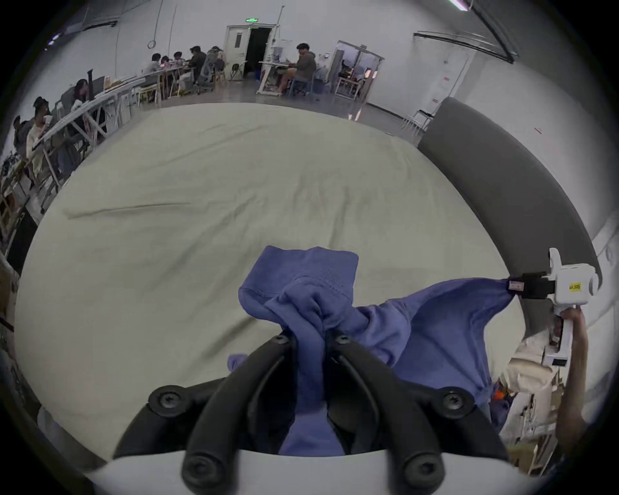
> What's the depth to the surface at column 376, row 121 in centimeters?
369.5 centimeters
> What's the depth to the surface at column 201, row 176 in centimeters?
37.6 centimeters
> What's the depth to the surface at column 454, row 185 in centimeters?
85.6 centimeters
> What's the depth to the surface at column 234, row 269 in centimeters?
27.6 centimeters
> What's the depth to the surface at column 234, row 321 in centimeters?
23.3 centimeters
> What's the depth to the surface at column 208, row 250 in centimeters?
28.1 centimeters
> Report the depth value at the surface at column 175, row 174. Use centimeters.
36.1 centimeters
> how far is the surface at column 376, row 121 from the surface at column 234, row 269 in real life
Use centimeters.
501.7 centimeters
